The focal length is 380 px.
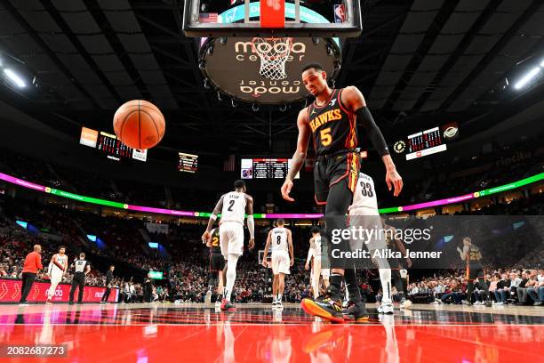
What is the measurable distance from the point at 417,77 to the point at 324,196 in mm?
13530

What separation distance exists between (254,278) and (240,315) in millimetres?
20297

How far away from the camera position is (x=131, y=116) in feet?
18.8

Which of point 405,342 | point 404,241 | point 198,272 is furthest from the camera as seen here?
point 198,272

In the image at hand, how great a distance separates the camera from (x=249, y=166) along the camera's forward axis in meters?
23.9

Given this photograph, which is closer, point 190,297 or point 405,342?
point 405,342

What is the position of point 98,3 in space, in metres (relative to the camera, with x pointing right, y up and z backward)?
(-5.06, 5.18, -11.12)

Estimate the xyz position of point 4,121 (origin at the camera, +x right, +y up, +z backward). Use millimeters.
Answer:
(-14322, 3206, -20422)

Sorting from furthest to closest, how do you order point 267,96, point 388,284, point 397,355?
point 267,96 → point 388,284 → point 397,355

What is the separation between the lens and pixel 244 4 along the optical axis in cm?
581

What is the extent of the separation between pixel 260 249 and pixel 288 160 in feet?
29.2

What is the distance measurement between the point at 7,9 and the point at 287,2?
10102 mm

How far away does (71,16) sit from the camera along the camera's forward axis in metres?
11.5

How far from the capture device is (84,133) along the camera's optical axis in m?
21.1

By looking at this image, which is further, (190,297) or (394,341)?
(190,297)

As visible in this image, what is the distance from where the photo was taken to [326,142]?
349 centimetres

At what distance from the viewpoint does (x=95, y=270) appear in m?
21.5

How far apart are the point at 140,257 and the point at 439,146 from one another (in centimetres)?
1989

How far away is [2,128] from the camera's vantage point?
20.6 m

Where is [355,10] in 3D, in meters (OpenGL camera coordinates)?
(1.17, 2.42, -5.39)

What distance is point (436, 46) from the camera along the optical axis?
13.0m

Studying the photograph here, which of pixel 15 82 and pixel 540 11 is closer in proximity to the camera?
pixel 540 11

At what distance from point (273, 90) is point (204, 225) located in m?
23.4
